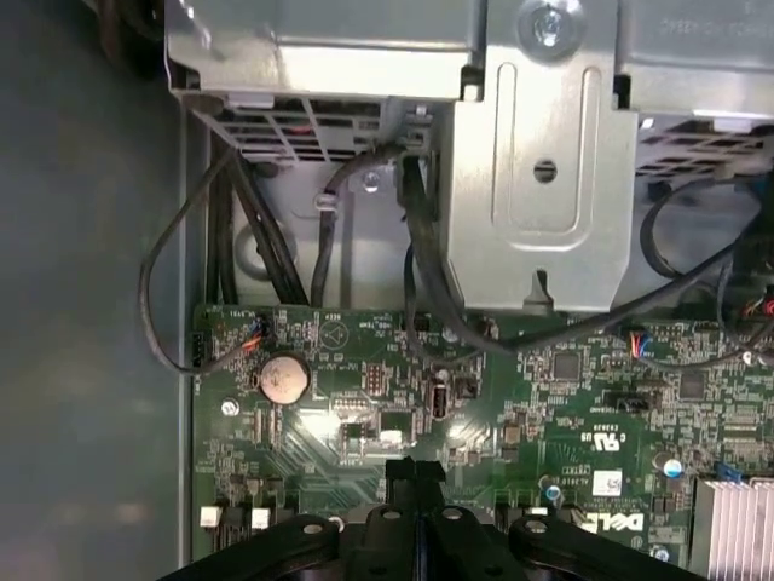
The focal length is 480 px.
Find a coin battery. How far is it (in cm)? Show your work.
Position in the image: (284, 379)
Endpoints: (265, 396), (303, 358)
Span in the image = √((303 − 265)² + (396 − 358)²) = 54 px
Actual span ≈ 2.3 cm
Depth = focal length × actual span ÷ span in the image = 480 × 2.3 ÷ 54 = 20.4 cm
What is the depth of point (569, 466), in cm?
21.8
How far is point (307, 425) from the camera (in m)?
0.212
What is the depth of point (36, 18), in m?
0.110
